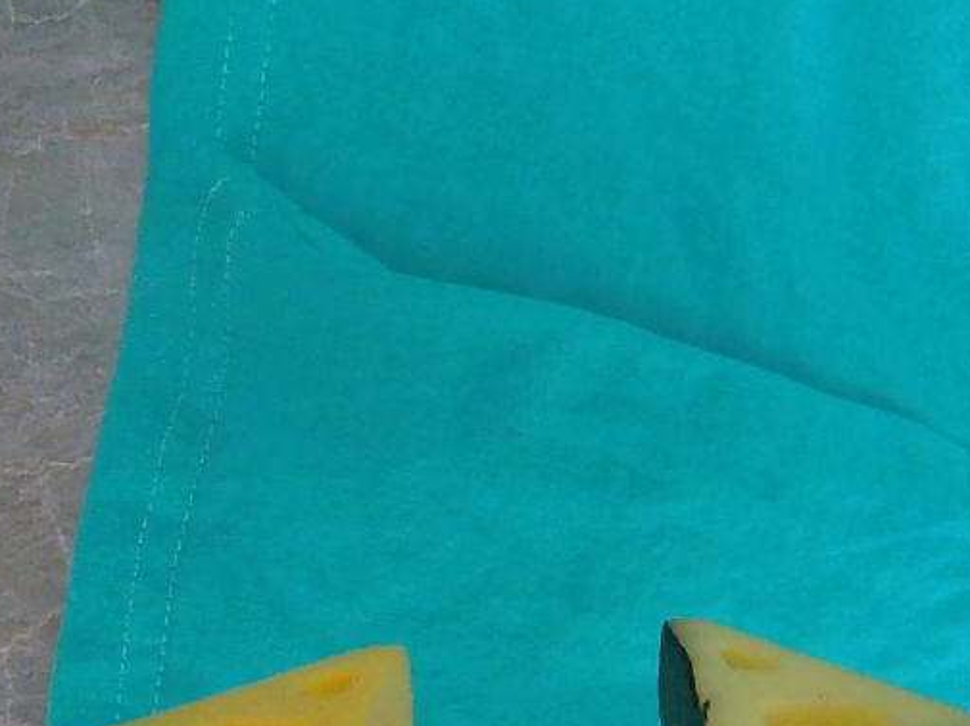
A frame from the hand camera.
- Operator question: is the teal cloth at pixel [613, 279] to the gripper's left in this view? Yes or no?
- No
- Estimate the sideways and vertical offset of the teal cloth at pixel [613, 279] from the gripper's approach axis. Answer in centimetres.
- It's 1.4 cm to the right and 2.8 cm up.
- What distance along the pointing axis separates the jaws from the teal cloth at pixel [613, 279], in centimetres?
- Roughly 6.7 cm ahead of the tips.
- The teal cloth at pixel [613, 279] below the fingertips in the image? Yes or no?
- No.
